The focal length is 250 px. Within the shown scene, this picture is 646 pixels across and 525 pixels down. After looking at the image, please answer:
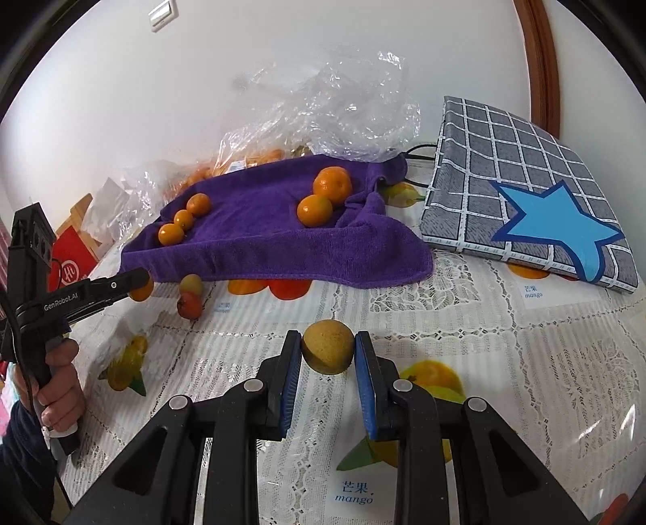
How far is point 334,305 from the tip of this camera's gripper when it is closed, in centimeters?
5.0

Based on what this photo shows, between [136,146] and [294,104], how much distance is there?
536 millimetres

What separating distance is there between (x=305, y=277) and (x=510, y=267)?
0.547ft

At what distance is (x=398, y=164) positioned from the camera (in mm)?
282

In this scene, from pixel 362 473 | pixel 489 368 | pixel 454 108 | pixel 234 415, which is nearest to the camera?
pixel 234 415

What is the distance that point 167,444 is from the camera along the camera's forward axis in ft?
0.15

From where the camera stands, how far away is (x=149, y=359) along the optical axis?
16.8 centimetres

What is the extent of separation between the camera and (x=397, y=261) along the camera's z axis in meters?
0.17

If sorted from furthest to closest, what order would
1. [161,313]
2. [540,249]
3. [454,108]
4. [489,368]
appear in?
[454,108]
[161,313]
[540,249]
[489,368]

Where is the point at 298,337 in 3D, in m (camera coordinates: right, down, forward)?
(-0.014, 0.029, 0.111)

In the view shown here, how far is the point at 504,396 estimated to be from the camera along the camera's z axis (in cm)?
9.8

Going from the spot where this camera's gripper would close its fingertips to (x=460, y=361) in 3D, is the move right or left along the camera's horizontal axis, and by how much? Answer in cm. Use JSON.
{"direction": "right", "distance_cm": 7.5}

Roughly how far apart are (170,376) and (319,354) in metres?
0.13

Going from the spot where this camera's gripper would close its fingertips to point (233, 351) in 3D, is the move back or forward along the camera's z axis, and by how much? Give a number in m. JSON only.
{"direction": "forward", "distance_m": 0.033}

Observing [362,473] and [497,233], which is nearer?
[362,473]

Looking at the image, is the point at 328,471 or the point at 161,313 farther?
the point at 161,313

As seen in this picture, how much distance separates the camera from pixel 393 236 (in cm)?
17.0

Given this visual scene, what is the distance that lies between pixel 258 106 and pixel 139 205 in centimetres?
32.2

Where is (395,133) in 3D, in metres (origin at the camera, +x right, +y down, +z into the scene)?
(0.090, -0.188, 0.283)

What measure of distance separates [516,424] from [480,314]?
0.08 metres

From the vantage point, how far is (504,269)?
15.8 cm

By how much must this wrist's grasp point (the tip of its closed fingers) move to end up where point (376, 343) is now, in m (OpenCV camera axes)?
(0.029, 0.005, 0.016)

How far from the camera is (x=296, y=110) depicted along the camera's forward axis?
390mm

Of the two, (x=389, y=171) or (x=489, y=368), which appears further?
(x=389, y=171)

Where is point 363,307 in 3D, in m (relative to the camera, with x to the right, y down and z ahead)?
(0.024, 0.023, 0.169)

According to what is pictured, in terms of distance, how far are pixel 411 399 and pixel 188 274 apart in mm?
236

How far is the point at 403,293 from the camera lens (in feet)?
0.56
